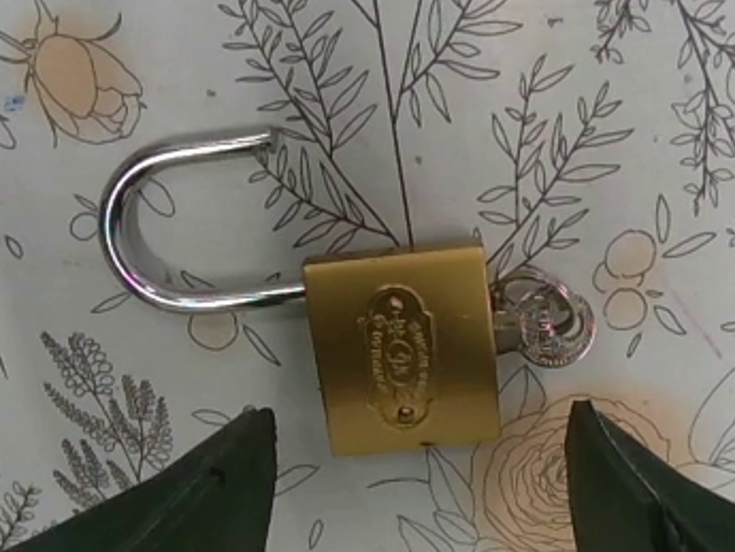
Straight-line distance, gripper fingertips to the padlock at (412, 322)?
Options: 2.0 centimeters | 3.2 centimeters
2.0 centimeters

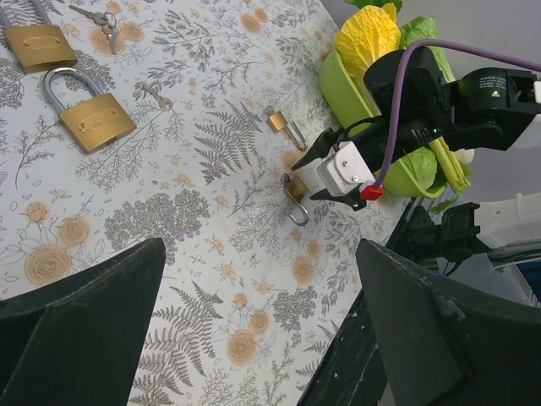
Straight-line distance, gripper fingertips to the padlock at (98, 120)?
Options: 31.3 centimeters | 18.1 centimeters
31.3 centimeters

